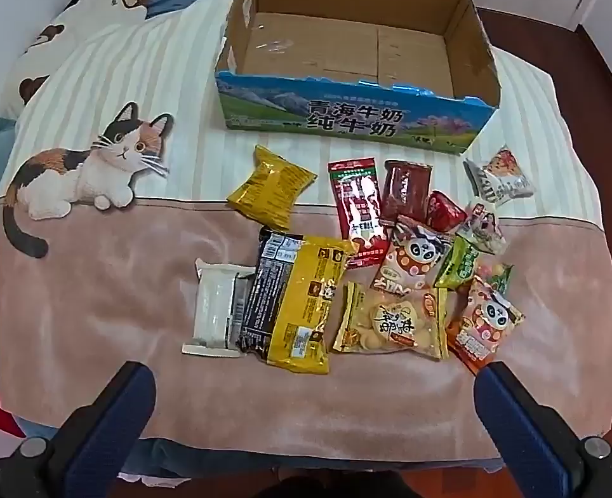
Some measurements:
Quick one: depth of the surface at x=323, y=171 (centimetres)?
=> Around 52.1 cm.
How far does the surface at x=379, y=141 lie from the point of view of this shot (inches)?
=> Its depth is about 20.6 in.
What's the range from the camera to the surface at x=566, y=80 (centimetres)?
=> Its depth is about 166.0 cm.
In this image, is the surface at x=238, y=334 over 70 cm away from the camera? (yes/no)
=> No
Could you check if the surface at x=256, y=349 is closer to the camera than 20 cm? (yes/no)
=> No
